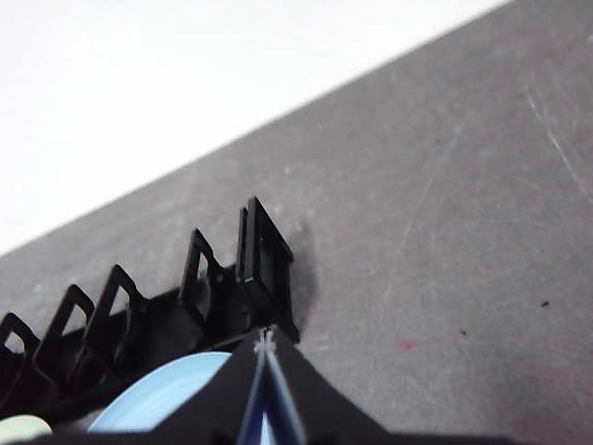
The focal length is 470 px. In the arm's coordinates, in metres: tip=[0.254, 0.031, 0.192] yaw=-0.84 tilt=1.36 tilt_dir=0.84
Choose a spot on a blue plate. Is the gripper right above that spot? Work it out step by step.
Blue plate: at (158, 393)
Going straight down, the gripper lands: below the image
Gap right in the image ≈ -0.176 m
Gap up in the image ≈ 0.156 m
Image right, in the arm's axes = (cos(yaw), sin(yaw)) = (cos(-0.84), sin(-0.84)) = (0.667, -0.745)
Image up, in the arm's axes = (-sin(yaw), cos(yaw)) = (0.745, 0.667)
Move = gap right × image right + gap up × image up = -0.176 × (0.667, -0.745) + 0.156 × (0.745, 0.667) = (-0.001, 0.235) m
Goal = tip + move = (0.254, 0.031) + (-0.001, 0.235) = (0.253, 0.266) m
Length of the move = √((-0.001)² + 0.235²) = 0.235 m
Lined up (within 0.02 m)? 0.235 ≥ 0.02, so no
